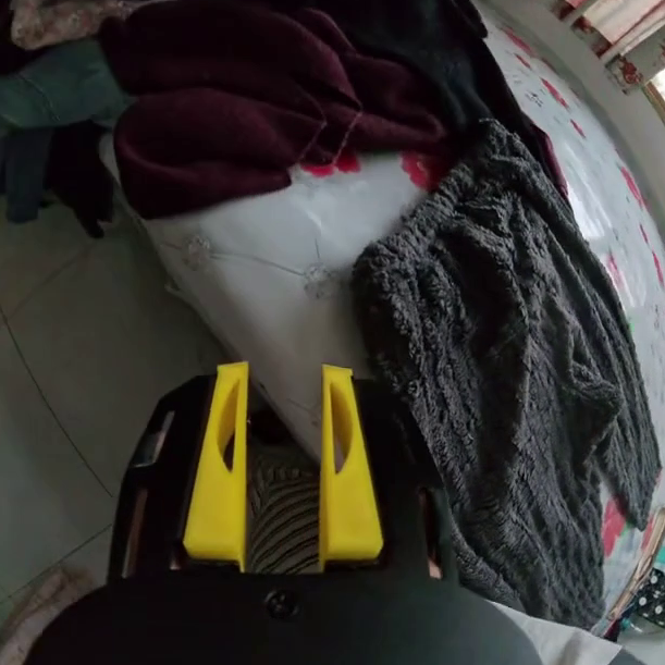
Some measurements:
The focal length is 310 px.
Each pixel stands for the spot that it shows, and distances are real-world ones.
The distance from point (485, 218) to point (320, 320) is 24.7 centimeters.
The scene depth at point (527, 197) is 38.0 centimeters.
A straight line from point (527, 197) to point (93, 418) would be 131.8 centimeters long.
